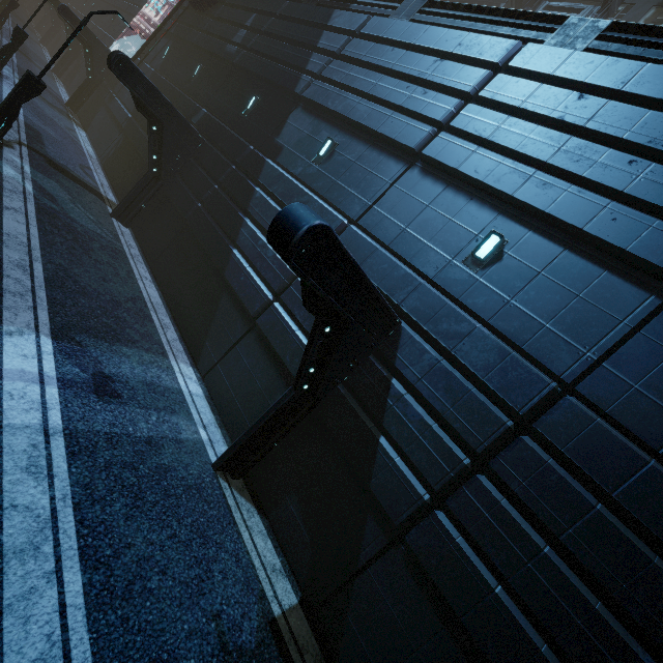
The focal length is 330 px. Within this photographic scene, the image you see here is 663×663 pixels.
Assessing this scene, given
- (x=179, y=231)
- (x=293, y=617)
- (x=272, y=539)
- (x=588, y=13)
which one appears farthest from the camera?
(x=588, y=13)

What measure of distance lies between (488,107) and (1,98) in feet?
64.5

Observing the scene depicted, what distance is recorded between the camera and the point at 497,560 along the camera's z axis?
194 inches

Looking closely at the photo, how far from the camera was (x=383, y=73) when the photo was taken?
10.2 m

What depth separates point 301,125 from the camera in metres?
11.3

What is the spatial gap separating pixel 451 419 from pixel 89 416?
20.4ft

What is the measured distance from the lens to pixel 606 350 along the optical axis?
5426 mm

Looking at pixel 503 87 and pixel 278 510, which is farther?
pixel 503 87

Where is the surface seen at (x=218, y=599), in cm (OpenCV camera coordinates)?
(-168, 397, 491)

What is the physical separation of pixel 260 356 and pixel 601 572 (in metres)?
7.33

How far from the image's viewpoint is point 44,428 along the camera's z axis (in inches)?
191

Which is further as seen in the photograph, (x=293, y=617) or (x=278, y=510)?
(x=278, y=510)

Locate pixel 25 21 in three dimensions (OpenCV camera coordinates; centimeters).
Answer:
(-4199, -4256, 4547)

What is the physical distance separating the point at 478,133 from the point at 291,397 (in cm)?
735

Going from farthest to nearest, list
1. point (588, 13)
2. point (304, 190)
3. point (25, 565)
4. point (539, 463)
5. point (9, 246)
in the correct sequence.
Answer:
point (588, 13) > point (304, 190) > point (9, 246) > point (539, 463) > point (25, 565)

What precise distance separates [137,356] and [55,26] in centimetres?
5693

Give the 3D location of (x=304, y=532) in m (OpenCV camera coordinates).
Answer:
(-0.54, 3.99, 6.56)

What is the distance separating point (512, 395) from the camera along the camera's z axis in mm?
5574

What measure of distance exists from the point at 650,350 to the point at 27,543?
8716 millimetres

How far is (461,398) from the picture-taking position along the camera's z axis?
5910mm

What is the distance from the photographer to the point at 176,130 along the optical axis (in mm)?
12789

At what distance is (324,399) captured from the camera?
7.12 m

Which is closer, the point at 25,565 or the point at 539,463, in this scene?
the point at 25,565
